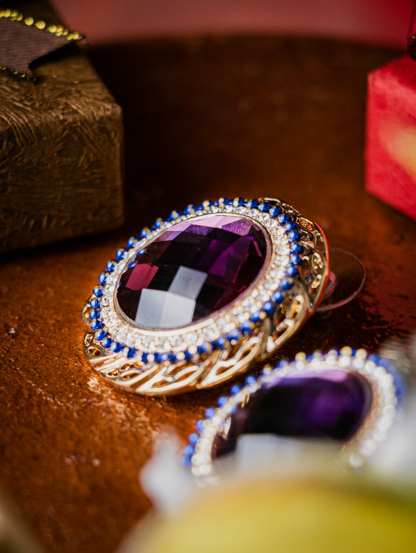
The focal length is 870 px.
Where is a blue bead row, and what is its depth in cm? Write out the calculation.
Pixel: (244, 325)
Edge pixels: (96, 330), (299, 236)
Span in the image = √((299 − 96)² + (330 − 236)²) = 224 px
True span ≈ 2.4 cm
Depth = focal length × true span ÷ span in the image = 870 × 2.4 ÷ 224 = 9.3 cm
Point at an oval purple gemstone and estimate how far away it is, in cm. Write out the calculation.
Pixel: (303, 408)
Edge pixels: (216, 440), (370, 392)
Span in the image = √((370 − 216)² + (440 − 392)²) = 161 px
True span ≈ 1.6 cm
Depth = focal length × true span ÷ span in the image = 870 × 1.6 ÷ 161 = 8.6 cm
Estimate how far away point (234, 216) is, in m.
0.099
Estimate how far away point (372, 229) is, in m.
0.117
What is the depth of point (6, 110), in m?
0.106
